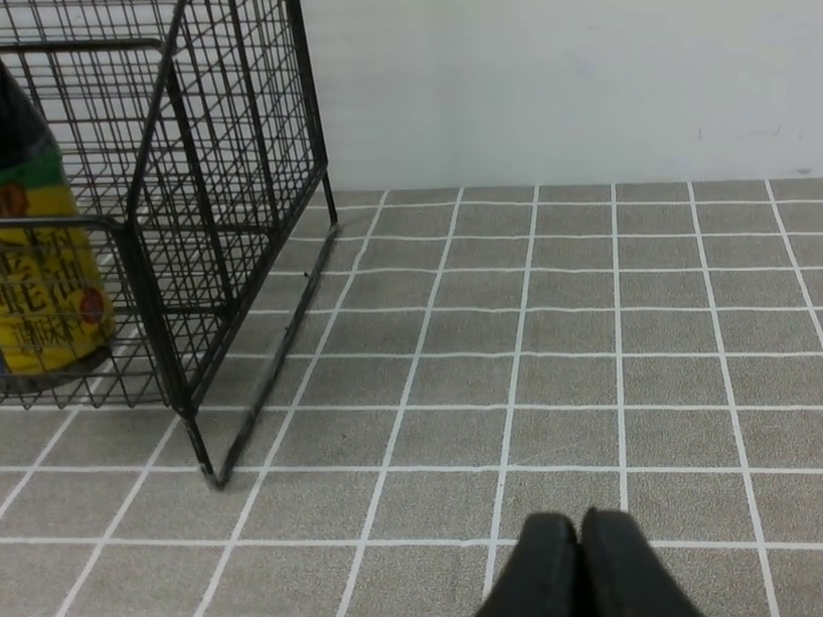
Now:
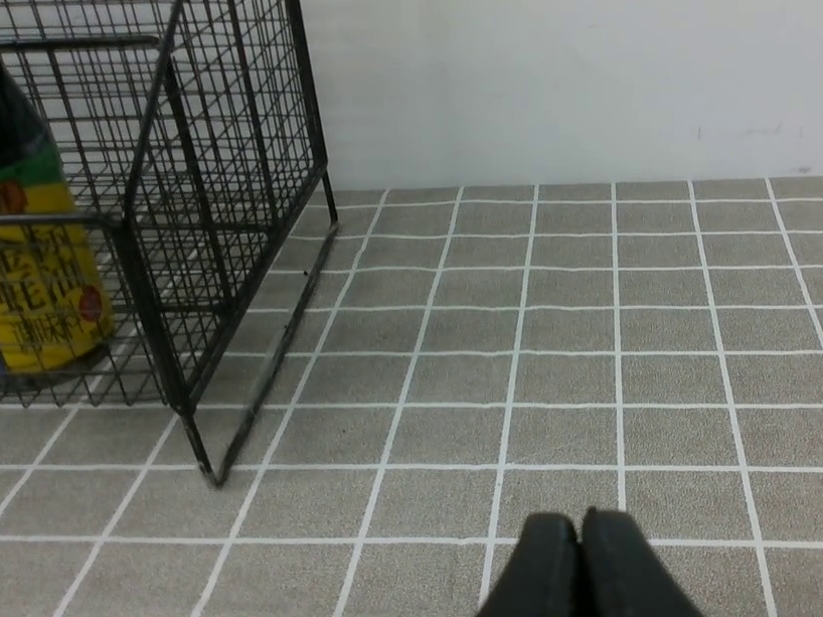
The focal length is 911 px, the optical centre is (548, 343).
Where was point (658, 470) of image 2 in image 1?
[660, 472]
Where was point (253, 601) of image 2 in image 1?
[255, 603]
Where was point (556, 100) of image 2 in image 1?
[557, 101]
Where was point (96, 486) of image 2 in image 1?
[96, 488]
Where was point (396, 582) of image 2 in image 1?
[399, 584]
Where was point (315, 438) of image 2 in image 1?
[316, 440]
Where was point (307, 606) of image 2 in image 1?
[309, 608]
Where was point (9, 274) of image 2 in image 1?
[10, 276]
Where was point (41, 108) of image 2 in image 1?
[41, 109]
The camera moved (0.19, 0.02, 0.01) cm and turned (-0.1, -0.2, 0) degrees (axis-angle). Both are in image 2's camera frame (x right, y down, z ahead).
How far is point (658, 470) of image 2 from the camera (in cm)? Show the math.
Same point in image 1: (660, 472)
Lens distortion: small
Without the rotation = (660, 472) rotated by (0.1, 0.2, 0) degrees = (663, 470)
Disparity in x = 663 - 658 = 5 px, too small to triangulate
Depth by eye: about 36.4 cm
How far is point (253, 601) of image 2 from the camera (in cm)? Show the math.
Same point in image 1: (255, 603)
Lens distortion: small
Without the rotation = (255, 603) rotated by (0.1, 0.2, 0) degrees = (259, 601)
Disparity in x = 259 - 253 = 6 px, too small to triangulate
Depth by eye: about 31.6 cm
